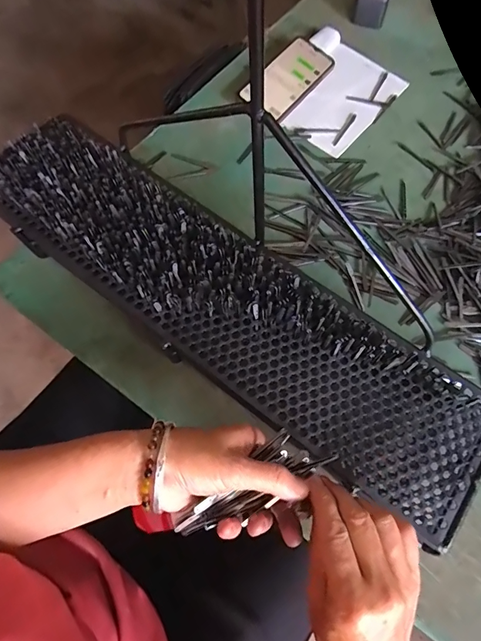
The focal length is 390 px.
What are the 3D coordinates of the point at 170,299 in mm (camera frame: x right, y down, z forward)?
(-65, -20, 387)

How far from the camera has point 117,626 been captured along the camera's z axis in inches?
12.86

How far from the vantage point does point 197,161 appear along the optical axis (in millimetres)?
555

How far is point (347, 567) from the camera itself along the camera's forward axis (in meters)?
0.239

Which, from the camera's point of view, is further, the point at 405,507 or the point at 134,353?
the point at 134,353

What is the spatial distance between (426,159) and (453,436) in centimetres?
40.2

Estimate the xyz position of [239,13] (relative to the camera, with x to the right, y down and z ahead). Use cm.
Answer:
(0.3, -102.7, 131.1)

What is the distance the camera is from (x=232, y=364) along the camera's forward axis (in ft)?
1.229

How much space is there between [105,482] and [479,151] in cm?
62.1

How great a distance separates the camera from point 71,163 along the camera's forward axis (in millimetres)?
452

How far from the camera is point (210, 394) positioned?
1.405ft

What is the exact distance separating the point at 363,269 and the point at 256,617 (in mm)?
393

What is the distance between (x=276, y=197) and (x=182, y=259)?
0.643 feet

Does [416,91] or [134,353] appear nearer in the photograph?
[134,353]

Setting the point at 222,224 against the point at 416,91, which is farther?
the point at 416,91

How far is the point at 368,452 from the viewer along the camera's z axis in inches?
13.26

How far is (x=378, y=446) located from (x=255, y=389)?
121 mm

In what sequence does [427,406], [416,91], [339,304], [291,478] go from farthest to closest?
1. [416,91]
2. [339,304]
3. [427,406]
4. [291,478]

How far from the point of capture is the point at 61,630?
0.242 m

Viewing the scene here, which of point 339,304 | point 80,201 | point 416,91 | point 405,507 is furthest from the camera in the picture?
point 416,91

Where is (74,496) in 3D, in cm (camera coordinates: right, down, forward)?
(-11.1, 11.9, 28.0)

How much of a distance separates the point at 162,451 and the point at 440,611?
301 millimetres

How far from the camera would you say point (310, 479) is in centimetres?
29.2
